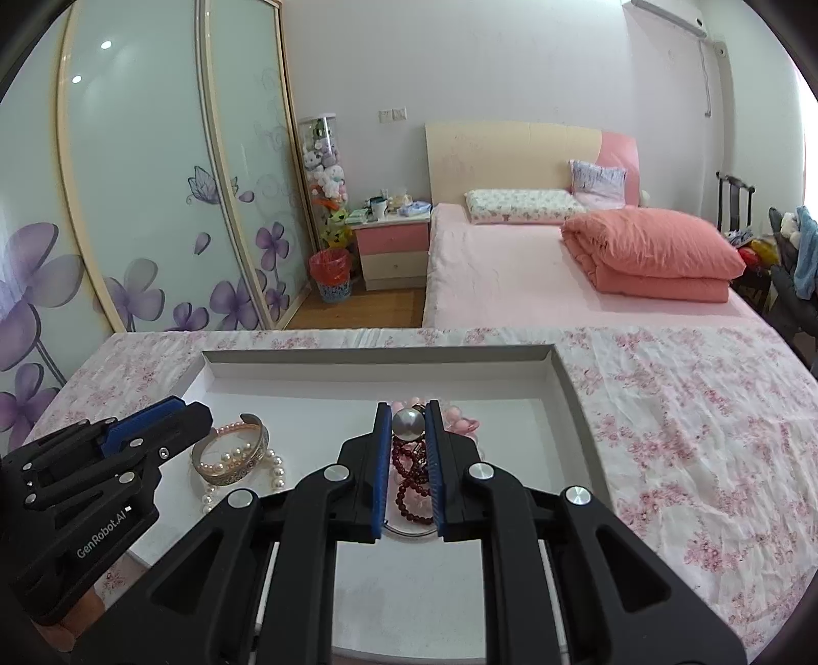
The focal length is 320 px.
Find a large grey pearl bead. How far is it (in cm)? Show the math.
Location: (407, 424)
Edge pixels: (408, 407), (408, 441)
Size in pixels = 441 - 407 = 34 px
Physical size ~ 1.4 cm
Depth = focal length * physical size / size in pixels = 320 * 1.4 / 34 = 13.2 cm
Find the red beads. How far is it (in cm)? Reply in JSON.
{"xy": [411, 486], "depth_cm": 16.5}
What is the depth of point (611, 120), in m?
1.450
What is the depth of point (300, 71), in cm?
149.8
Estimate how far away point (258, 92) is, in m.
1.288
